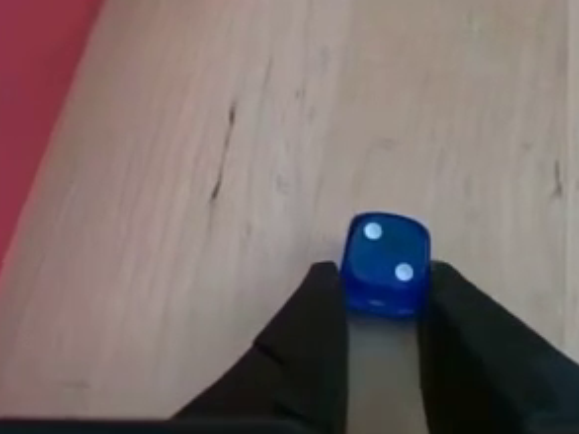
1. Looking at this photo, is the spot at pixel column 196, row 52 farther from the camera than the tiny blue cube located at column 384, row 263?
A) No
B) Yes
B)
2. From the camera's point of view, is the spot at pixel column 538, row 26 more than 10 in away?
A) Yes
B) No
B)
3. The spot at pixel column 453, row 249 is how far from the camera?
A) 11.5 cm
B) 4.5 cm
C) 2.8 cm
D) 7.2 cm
A)
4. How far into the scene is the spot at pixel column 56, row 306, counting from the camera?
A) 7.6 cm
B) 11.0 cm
B)
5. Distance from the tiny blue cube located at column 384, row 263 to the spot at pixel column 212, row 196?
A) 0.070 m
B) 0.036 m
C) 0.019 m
B)
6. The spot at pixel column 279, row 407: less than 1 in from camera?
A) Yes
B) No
B)
